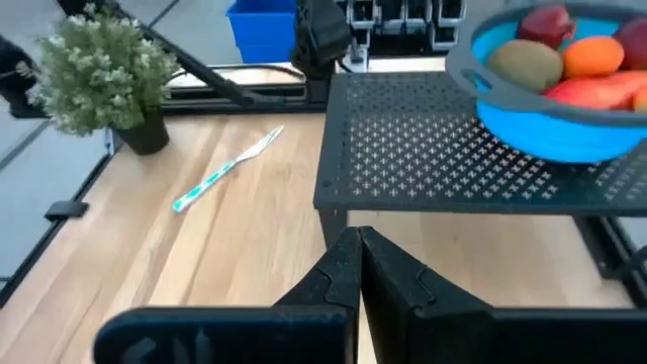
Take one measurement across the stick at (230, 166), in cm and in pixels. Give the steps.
True size ≈ 22.7 cm
Edge pixels: (173, 209), (283, 127)
Size in the image = sqrt((283 - 173)^2 + (209 - 127)^2) = 137 px
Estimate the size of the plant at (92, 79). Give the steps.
True size ≈ 17.5 cm
Edge pixels: (54, 119), (141, 29)
Size in the image = sqrt((141 - 54)^2 + (119 - 29)^2) = 125 px
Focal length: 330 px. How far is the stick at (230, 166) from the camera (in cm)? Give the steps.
Depth = focal length * true size / size in the image = 330 * 22.7 / 137 = 54.7 cm
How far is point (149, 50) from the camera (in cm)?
46.5
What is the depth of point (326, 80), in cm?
56.4
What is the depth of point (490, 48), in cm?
33.3
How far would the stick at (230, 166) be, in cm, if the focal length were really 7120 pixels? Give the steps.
Depth = focal length * true size / size in the image = 7120 * 22.7 / 137 = 1179.7 cm
